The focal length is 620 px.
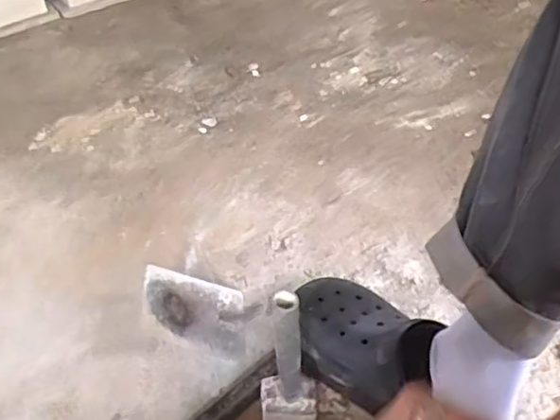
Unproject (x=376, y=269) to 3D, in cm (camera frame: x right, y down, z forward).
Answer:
(13.2, 8.0, 83.6)

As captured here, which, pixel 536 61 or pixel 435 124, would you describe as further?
pixel 435 124

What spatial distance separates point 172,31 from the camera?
1.44 m

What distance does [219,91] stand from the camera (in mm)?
1211

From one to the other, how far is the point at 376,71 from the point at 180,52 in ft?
1.42

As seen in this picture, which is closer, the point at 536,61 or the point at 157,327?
the point at 536,61

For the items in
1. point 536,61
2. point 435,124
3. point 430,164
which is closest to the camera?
point 536,61

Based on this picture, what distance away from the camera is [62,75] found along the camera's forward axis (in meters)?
1.27

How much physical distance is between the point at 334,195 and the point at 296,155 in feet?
0.43

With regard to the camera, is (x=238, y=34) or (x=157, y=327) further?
(x=238, y=34)

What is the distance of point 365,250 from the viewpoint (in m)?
0.86

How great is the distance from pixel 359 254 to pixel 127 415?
36.7 centimetres

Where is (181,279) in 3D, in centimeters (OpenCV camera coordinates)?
(-12.3, 8.7, 76.6)

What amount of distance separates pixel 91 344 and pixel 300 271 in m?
0.28

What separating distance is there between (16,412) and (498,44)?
116.2 cm

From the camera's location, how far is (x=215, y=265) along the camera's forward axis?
2.759ft

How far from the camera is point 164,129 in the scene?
1.11m

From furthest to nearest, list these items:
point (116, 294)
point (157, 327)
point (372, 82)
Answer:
1. point (372, 82)
2. point (116, 294)
3. point (157, 327)

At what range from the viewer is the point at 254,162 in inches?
40.41

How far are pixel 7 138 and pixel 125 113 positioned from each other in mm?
213

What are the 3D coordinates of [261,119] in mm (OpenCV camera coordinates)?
(-34, -168, 1144)

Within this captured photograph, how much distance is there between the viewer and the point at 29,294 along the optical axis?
0.80 meters

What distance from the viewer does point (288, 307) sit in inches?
18.63
